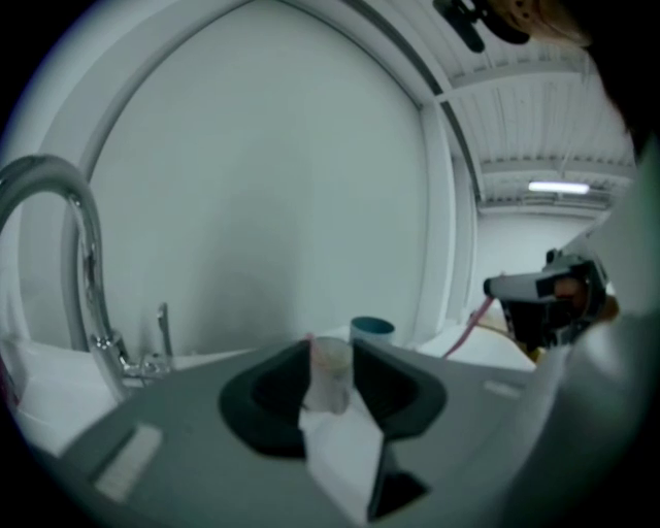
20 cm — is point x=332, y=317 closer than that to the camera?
no
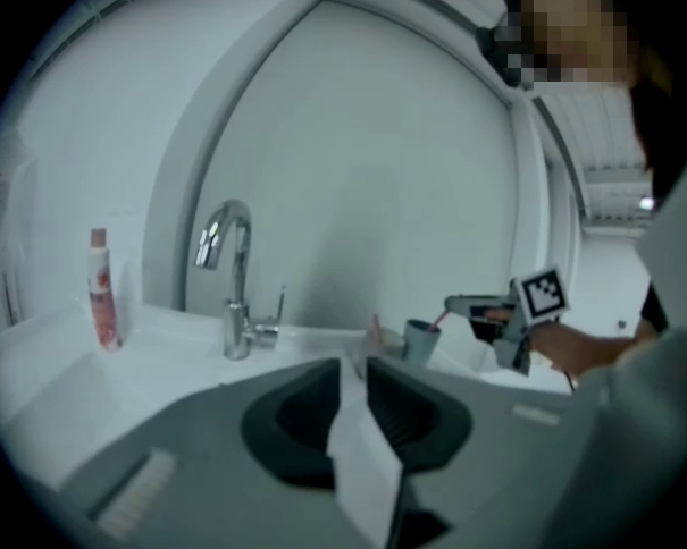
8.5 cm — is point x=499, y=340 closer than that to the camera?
no
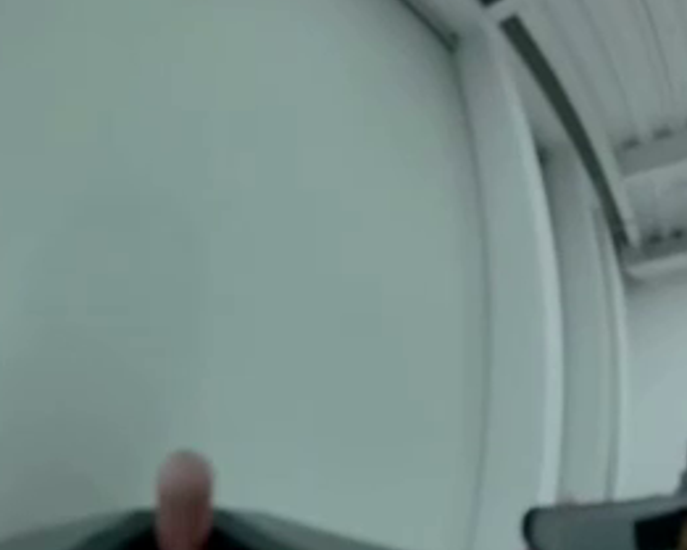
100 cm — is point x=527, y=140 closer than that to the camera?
no
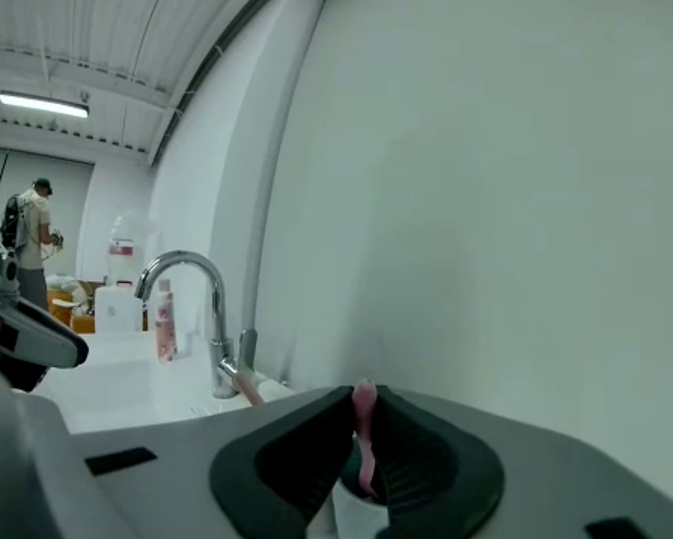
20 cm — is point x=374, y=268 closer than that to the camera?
no
